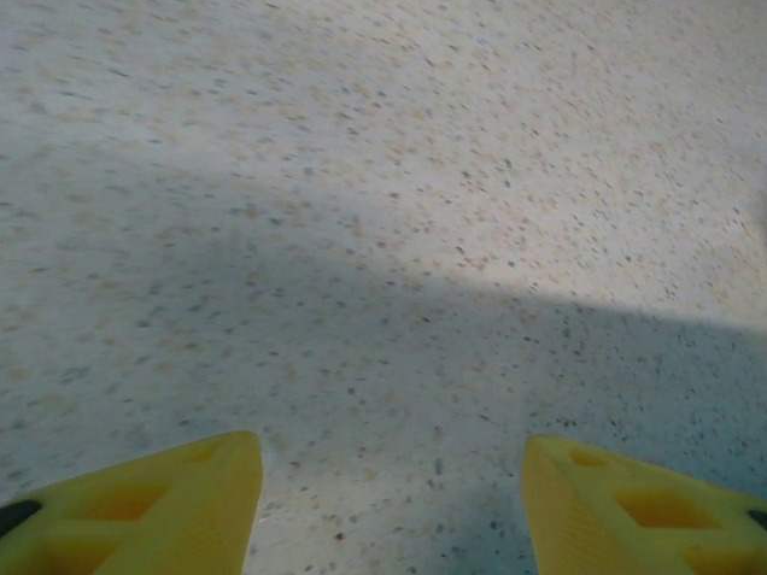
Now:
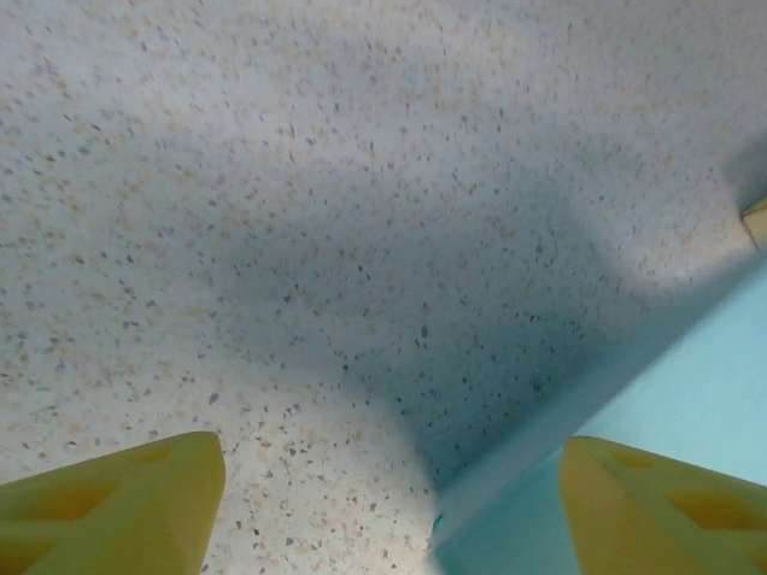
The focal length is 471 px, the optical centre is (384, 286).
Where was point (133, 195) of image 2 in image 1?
[24, 326]
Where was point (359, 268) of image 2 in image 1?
[350, 390]
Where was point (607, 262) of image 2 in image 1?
[643, 338]
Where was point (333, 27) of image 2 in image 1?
[298, 68]
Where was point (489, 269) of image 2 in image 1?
[511, 368]
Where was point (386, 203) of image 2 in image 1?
[379, 295]
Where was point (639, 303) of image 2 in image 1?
[683, 384]
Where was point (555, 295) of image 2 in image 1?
[590, 390]
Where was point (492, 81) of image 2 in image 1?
[494, 125]
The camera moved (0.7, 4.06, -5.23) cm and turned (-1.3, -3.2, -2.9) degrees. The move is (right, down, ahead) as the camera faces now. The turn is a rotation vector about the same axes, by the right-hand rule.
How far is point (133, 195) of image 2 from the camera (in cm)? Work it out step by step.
Same point in image 1: (24, 326)
Lens distortion: small
Without the rotation = (24, 326) rotated by (1.3, 3.2, 2.9) degrees = (63, 297)
Disparity in y = 297 - 195 = 102 px
Pixels from centre = 297 - 286 = 11 px
Depth = (focal length × move down - pixels from centre × move ahead) / disparity = (471 × 4.06 - 11 × (-5.23)) / 102 = (1912.26 - (-57.53)) / 102 = 1969.79 / 102 = 19.3 cm
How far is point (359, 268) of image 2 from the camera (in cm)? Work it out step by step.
Same point in image 1: (350, 390)
Lens distortion: small
Without the rotation = (350, 390) rotated by (1.3, 3.2, 2.9) degrees = (372, 377)
Disparity in y = 377 - 268 = 109 px
Pixels from centre = 377 - 286 = 91 px
Depth = (focal length × move down - pixels from centre × move ahead) / disparity = (471 × 4.06 - 91 × (-5.23)) / 109 = (1912.26 - (-475.93)) / 109 = 2388.19 / 109 = 21.9 cm
